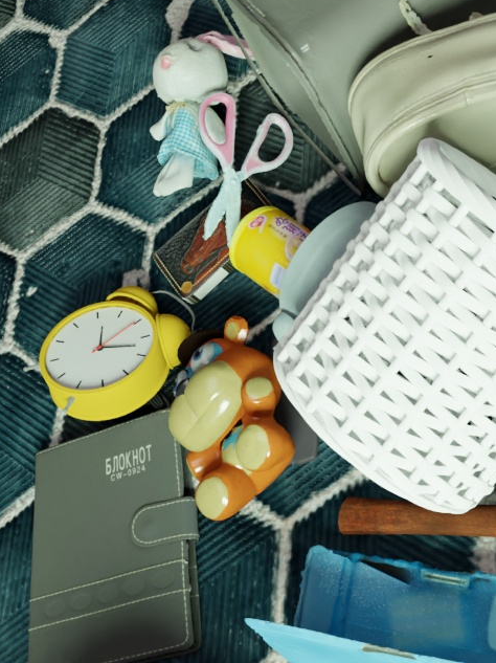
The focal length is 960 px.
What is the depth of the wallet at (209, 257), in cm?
92.8
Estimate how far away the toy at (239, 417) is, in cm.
79.6
